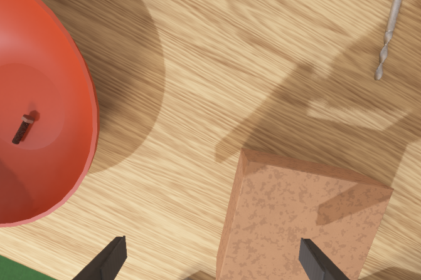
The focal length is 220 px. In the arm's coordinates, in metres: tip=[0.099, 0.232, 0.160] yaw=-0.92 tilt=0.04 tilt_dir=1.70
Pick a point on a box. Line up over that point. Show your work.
Box: at (289, 214)
Where the gripper would land: (216, 200)
Gap right in the picture ~ 0.052 m
Gap up in the picture ~ 0.013 m (measured parallel to the ground, though from here the point appears below the landing spot)
Picture right, in the arm's axes = (cos(yaw), sin(yaw)) = (cos(-0.92), sin(-0.92)) = (0.606, -0.796)
Picture up, in the arm's axes = (-sin(yaw), cos(yaw)) = (0.796, 0.606)
Move = gap right * picture right + gap up * picture up = 0.052 * (0.606, -0.796) + 0.013 * (0.796, 0.606) = (0.042, -0.034) m
Goal = tip + move = (0.099, 0.232) + (0.042, -0.034) = (0.141, 0.198) m
Distance to move = sqrt(0.042**2 + (-0.034)**2) = 0.054 m
Lined up before the move (within 0.02 m)? 0.054 >= 0.02, so no
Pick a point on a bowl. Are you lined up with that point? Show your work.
Bowl: at (42, 93)
Where the gripper would land: (216, 200)
Gap right in the picture ~ -0.145 m
Gap up in the picture ~ 0.093 m
Picture right, in the arm's axes = (cos(yaw), sin(yaw)) = (cos(-0.92), sin(-0.92)) = (0.606, -0.796)
Picture up, in the arm's axes = (-sin(yaw), cos(yaw)) = (0.796, 0.606)
Move = gap right * picture right + gap up * picture up = -0.145 * (0.606, -0.796) + 0.093 * (0.796, 0.606) = (-0.014, 0.172) m
Goal = tip + move = (0.099, 0.232) + (-0.014, 0.172) = (0.085, 0.404) m
Distance to move = sqrt((-0.014)**2 + 0.172**2) = 0.173 m
Lined up (within 0.02 m)? 0.173 >= 0.02, so no
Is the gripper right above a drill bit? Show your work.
Drill bit: at (389, 32)
Where the gripper would land: (216, 200)
Gap right in the picture ~ 0.128 m
Gap up in the picture ~ 0.141 m
Picture right, in the arm's axes = (cos(yaw), sin(yaw)) = (cos(-0.92), sin(-0.92)) = (0.606, -0.796)
Picture up, in the arm's axes = (-sin(yaw), cos(yaw)) = (0.796, 0.606)
Move = gap right * picture right + gap up * picture up = 0.128 * (0.606, -0.796) + 0.141 * (0.796, 0.606) = (0.190, -0.016) m
Goal = tip + move = (0.099, 0.232) + (0.190, -0.016) = (0.289, 0.216) m
Distance to move = sqrt(0.190**2 + (-0.016)**2) = 0.191 m
Lined up (within 0.02 m)? 0.191 >= 0.02, so no
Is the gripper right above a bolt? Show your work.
Bolt: at (22, 128)
Where the gripper would land: (216, 200)
Gap right in the picture ~ -0.161 m
Gap up in the picture ~ 0.064 m
Picture right, in the arm's axes = (cos(yaw), sin(yaw)) = (cos(-0.92), sin(-0.92)) = (0.606, -0.796)
Picture up, in the arm's axes = (-sin(yaw), cos(yaw)) = (0.796, 0.606)
Move = gap right * picture right + gap up * picture up = -0.161 * (0.606, -0.796) + 0.064 * (0.796, 0.606) = (-0.047, 0.167) m
Goal = tip + move = (0.099, 0.232) + (-0.047, 0.167) = (0.052, 0.399) m
Distance to move = sqrt((-0.047)**2 + 0.167**2) = 0.173 m
Lined up (within 0.02 m)? 0.173 >= 0.02, so no
